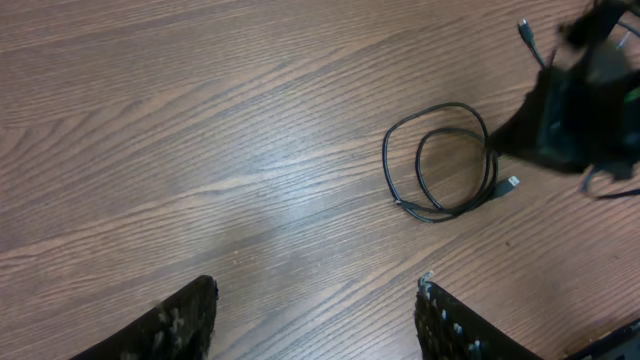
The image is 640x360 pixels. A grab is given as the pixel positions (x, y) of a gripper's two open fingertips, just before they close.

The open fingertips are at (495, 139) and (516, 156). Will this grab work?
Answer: No

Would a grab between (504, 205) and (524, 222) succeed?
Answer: No

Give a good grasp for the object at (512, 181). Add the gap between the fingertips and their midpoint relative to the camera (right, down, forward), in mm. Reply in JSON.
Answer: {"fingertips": [[494, 176], [514, 193]], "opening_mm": 37, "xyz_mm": [250, 5, 440]}

